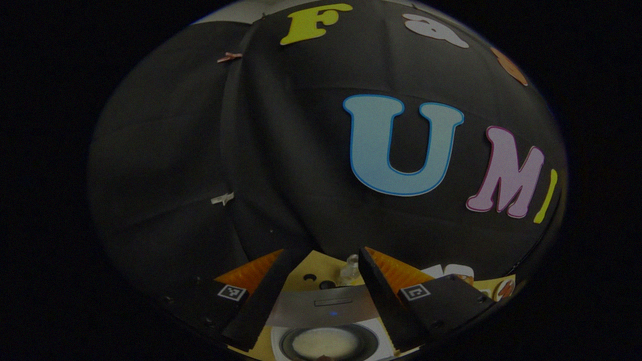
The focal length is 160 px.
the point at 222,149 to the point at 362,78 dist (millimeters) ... 572
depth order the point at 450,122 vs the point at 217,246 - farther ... point at 217,246
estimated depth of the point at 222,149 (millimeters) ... 541
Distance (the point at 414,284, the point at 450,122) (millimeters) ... 419
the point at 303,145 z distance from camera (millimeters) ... 475
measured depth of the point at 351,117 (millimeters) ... 393
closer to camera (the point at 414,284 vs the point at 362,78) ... point at 414,284
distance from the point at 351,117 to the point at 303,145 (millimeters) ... 173
